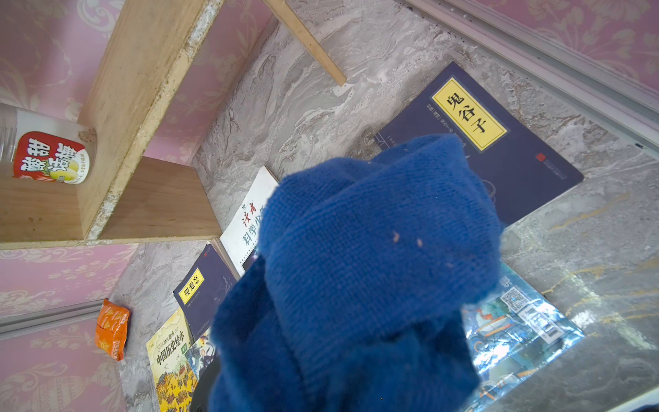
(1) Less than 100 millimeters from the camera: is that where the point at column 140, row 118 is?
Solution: No.
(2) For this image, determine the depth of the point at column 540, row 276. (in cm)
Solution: 24.5 centimeters or so.
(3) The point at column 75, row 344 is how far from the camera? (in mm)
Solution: Close to 715 millimeters.
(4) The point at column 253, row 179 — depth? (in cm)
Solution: Depth: 47.8 centimeters.
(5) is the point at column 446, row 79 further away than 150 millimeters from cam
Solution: Yes.
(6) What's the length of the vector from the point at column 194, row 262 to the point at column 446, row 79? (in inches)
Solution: The distance is about 23.8 inches.
